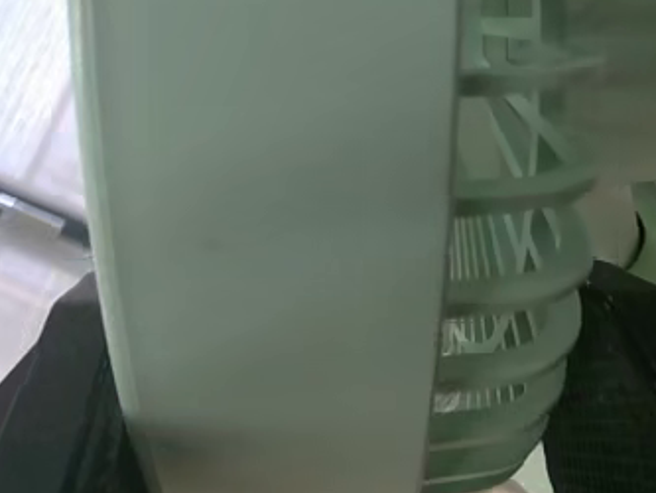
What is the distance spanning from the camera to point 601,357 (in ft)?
0.245

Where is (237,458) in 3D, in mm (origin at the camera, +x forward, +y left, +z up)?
(67, 8, -18)

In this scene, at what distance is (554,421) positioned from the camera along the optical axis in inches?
3.36

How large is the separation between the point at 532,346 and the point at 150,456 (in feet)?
0.114

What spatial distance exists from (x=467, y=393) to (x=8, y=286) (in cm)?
84.4

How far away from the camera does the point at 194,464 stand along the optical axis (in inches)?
2.66

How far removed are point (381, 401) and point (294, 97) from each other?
2.6 centimetres

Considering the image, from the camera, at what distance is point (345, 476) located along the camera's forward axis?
69 mm

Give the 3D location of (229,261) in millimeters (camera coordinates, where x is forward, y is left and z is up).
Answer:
(58, 7, -1)

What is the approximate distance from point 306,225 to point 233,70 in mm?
12

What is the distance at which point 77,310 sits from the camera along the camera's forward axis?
0.241ft

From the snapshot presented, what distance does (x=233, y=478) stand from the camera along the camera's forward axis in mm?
69

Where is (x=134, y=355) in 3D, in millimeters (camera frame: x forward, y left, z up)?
(61, 15, -9)

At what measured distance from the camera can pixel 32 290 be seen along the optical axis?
84.4 centimetres

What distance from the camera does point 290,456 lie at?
67 mm

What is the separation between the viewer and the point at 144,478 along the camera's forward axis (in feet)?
0.229
